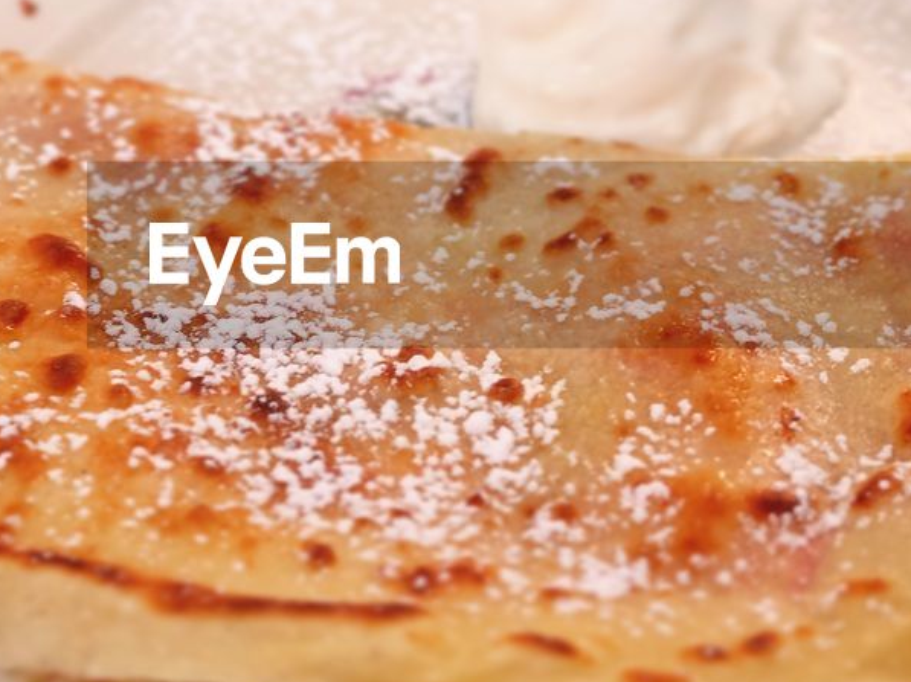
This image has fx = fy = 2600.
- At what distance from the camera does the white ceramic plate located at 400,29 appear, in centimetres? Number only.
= 41.0
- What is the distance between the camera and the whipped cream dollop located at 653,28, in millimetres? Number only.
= 385
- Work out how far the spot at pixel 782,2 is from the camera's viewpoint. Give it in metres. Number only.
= 0.392
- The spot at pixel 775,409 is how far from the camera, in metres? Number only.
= 0.327
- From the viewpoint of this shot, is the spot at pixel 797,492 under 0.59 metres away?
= Yes.
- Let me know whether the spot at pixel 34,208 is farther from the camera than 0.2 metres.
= Yes.
